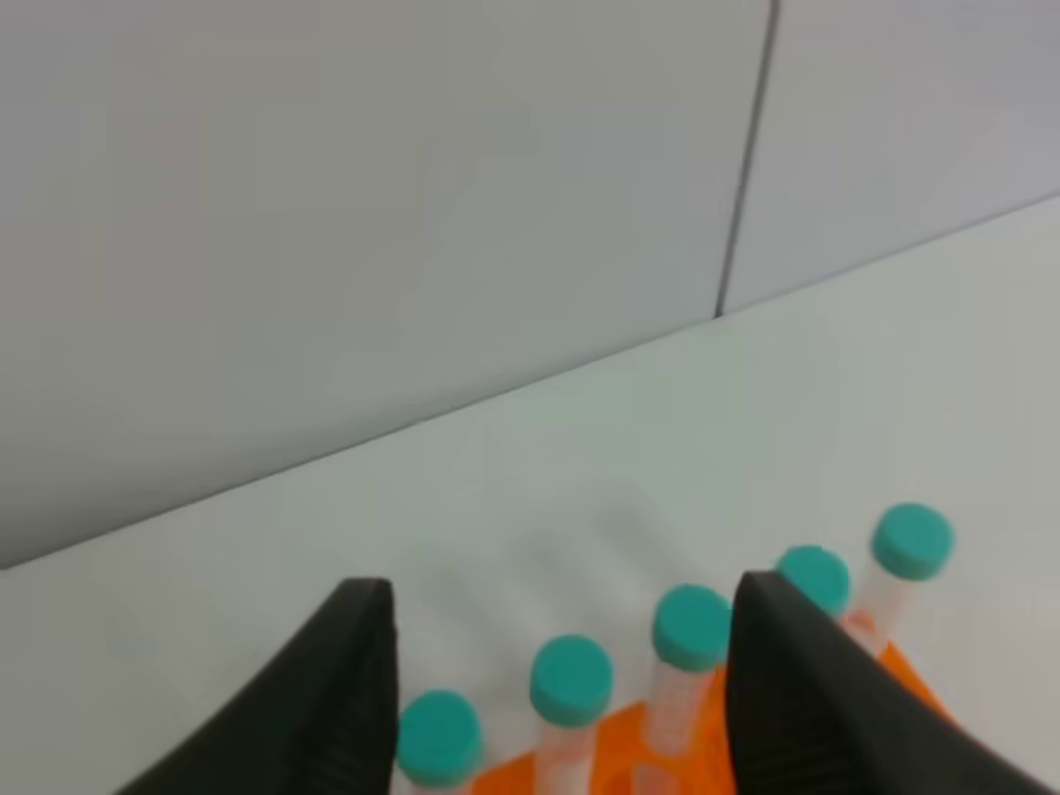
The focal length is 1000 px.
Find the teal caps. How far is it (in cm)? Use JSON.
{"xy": [572, 679], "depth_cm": 24.2}
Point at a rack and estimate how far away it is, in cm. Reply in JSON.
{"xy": [621, 754], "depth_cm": 30.0}
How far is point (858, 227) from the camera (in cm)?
53.0
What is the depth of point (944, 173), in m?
0.531
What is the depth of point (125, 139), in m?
0.311
